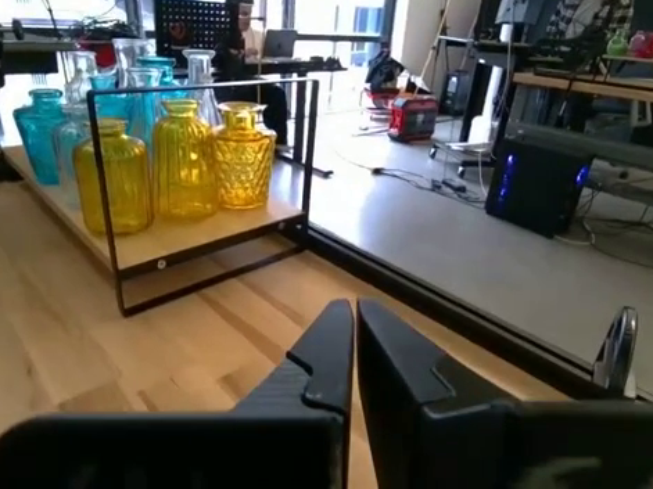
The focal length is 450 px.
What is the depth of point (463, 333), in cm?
37.3
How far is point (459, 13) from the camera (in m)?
5.488
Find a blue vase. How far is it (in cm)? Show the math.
Pixel: (39, 117)
Edge pixels: (39, 89), (39, 182)
Size in pixels = 182 - 89 = 93 px
True size ≈ 10.1 cm
Depth = focal length · true size / size in pixels = 450 · 10.1 / 93 = 48.9 cm
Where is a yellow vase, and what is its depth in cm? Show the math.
Pixel: (183, 144)
Edge pixels: (182, 98), (186, 217)
Size in pixels = √((186 - 182)² + (217 - 98)²) = 119 px
True size ≈ 11.0 cm
Depth = focal length · true size / size in pixels = 450 · 11.0 / 119 = 41.6 cm
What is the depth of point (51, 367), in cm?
31.3
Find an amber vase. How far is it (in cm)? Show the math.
Pixel: (241, 143)
Edge pixels: (244, 103), (244, 208)
Size in pixels = 208 - 103 = 105 px
True size ≈ 10.6 cm
Depth = focal length · true size / size in pixels = 450 · 10.6 / 105 = 45.4 cm
